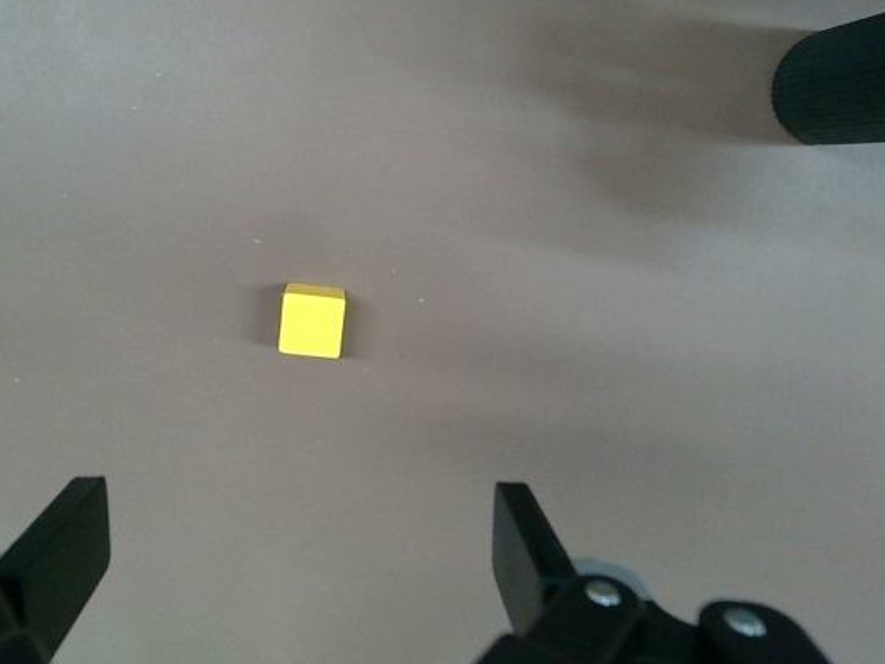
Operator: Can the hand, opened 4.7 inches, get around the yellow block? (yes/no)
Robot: yes
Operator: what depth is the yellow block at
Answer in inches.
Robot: approximately 20.7 inches
